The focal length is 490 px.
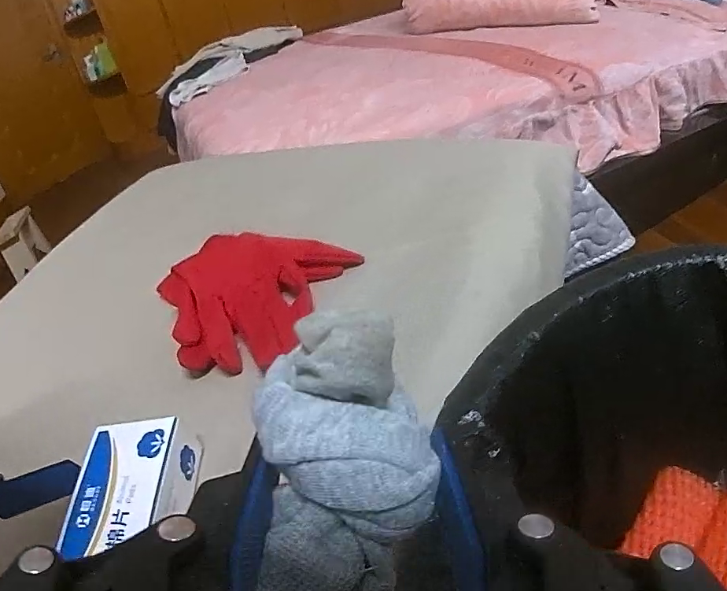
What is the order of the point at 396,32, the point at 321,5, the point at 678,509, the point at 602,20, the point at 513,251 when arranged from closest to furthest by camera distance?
the point at 678,509 → the point at 513,251 → the point at 602,20 → the point at 396,32 → the point at 321,5

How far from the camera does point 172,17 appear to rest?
101.33 inches

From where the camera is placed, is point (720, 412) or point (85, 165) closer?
point (720, 412)

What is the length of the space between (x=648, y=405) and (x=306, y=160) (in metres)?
0.423

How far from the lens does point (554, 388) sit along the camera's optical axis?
8.85 inches

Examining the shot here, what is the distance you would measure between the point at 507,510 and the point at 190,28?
3.345m

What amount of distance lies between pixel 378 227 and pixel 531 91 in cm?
59.6

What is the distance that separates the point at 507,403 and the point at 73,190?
3421 millimetres

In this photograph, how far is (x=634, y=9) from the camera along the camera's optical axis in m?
1.280

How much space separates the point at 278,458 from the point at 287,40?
207.1cm

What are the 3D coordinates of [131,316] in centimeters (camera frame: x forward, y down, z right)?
(36.4, 1.6, -19.0)

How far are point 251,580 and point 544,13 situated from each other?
1.465m

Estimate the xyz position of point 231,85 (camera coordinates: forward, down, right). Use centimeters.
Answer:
(133.3, -64.0, -39.5)

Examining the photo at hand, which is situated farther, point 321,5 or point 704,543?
point 321,5

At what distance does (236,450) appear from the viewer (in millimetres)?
234

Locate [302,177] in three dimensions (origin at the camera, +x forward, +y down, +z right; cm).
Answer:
(49.0, -12.3, -6.3)

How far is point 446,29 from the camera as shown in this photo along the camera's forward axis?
127.8 centimetres

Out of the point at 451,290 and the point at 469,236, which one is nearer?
the point at 451,290

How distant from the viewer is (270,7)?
2.814 metres

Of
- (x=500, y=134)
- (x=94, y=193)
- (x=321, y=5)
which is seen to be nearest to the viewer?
(x=500, y=134)

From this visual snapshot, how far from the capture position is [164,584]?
58mm

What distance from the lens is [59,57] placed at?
271.2 centimetres

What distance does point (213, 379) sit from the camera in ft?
0.924
